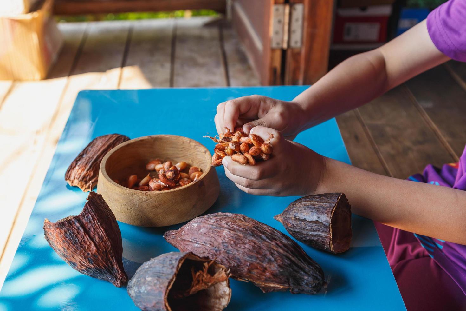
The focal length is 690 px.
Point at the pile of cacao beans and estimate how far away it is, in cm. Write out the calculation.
Location: (163, 176)
Edges: (115, 181), (202, 170)
Apparent size = sqrt((202 - 115)**2 + (181 - 170)**2) = 88 px
Actual size ~ 11.1 cm
Distance from the camera = focal length * actual size / apparent size = 690 * 11.1 / 88 = 87.0 cm
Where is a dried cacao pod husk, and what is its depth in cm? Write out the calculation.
Location: (250, 252)
Edges: (169, 231), (323, 280)
Apparent size = sqrt((323 - 169)**2 + (280 - 231)**2) = 162 px
Actual size ~ 18.2 cm
Distance from the camera = focal length * actual size / apparent size = 690 * 18.2 / 162 = 77.5 cm
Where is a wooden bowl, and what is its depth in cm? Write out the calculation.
Location: (157, 200)
Edges: (98, 181), (218, 181)
Apparent size = 218 - 98 = 120 px
Actual size ~ 14.7 cm
Distance from the camera = focal length * actual size / apparent size = 690 * 14.7 / 120 = 84.5 cm
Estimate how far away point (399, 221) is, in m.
0.854
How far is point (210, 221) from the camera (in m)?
0.793
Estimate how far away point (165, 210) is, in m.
0.825
